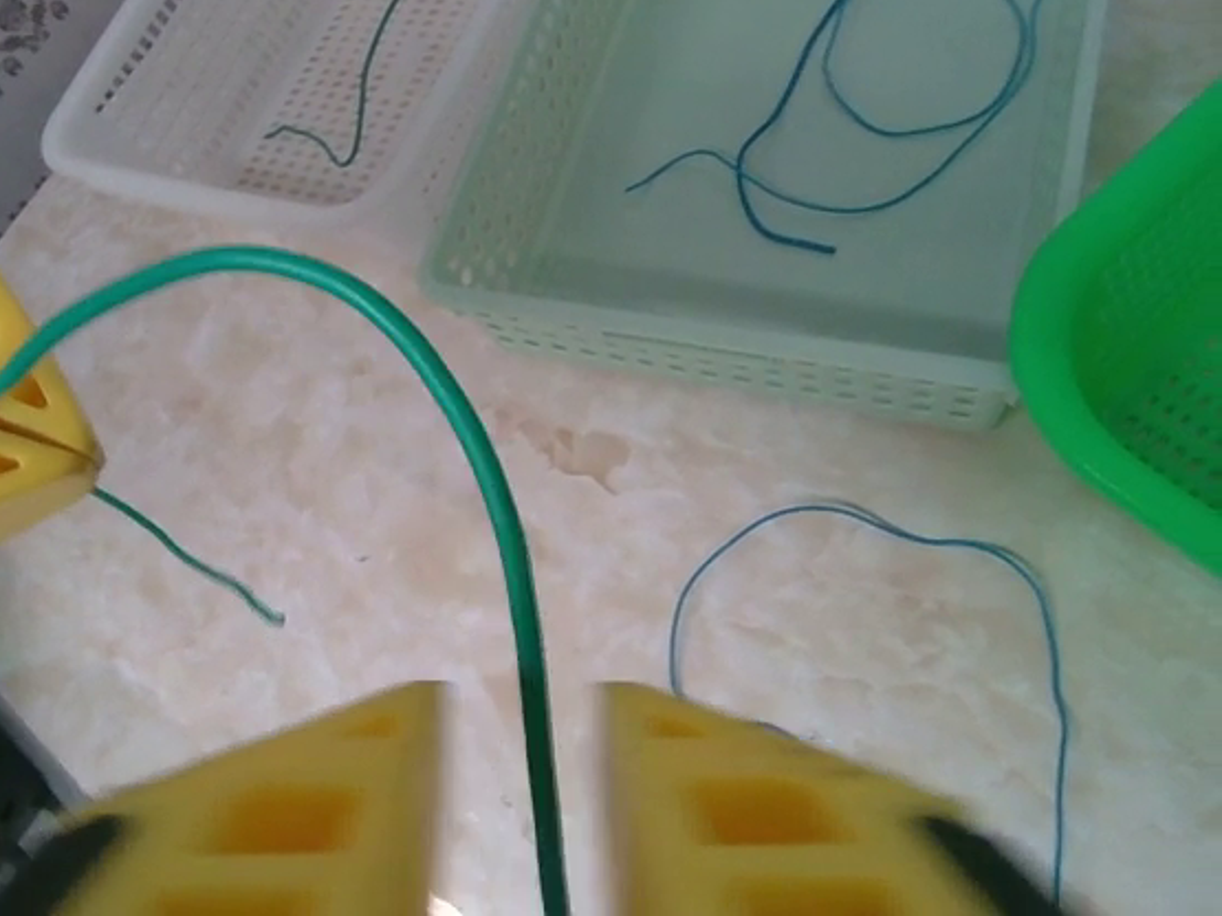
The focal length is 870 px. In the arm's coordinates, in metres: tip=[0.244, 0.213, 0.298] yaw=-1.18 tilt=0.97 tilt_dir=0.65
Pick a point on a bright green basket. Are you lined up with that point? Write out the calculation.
Bright green basket: at (1117, 320)
Where the gripper would land if lowered straight down: (775, 803)
Gap right in the image: about 0.150 m
Gap up in the image: about 0.159 m
Image right, in the arm's axes = (cos(yaw), sin(yaw)) = (cos(-1.18), sin(-1.18)) = (0.381, -0.925)
Image up, in the arm's axes = (-sin(yaw), cos(yaw)) = (0.925, 0.381)
Move = gap right * image right + gap up * image up = 0.150 * (0.381, -0.925) + 0.159 * (0.925, 0.381) = (0.204, -0.078) m
Goal = tip + move = (0.244, 0.213) + (0.204, -0.078) = (0.448, 0.135) m
Length of the move = sqrt(0.204^2 + (-0.078)^2) = 0.218 m
Lined up (within 0.02 m)? 0.218 >= 0.02, so no
